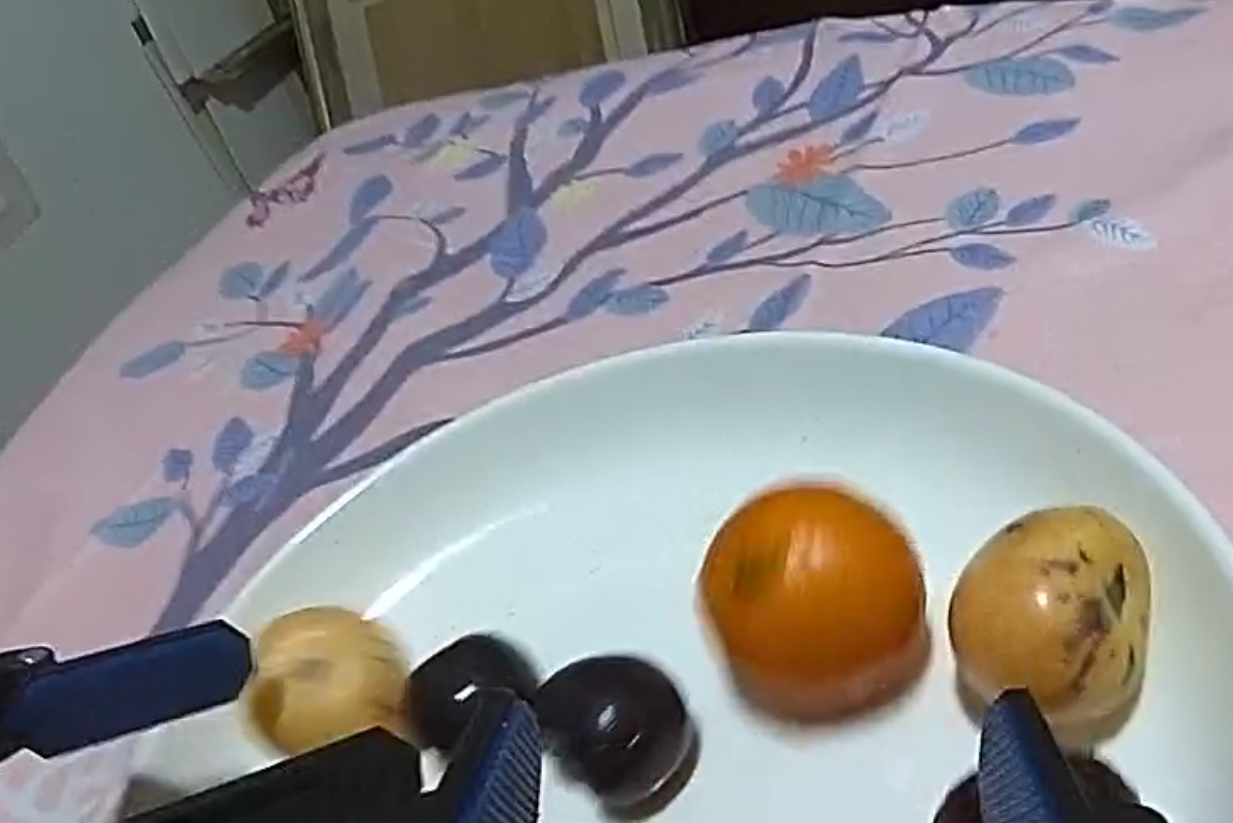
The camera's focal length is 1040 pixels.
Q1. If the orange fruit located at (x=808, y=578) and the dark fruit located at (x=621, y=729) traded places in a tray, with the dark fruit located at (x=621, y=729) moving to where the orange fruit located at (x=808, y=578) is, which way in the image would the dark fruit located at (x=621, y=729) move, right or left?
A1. Right.

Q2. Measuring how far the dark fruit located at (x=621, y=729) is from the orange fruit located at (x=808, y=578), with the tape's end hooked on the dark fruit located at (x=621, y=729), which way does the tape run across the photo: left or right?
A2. Right.

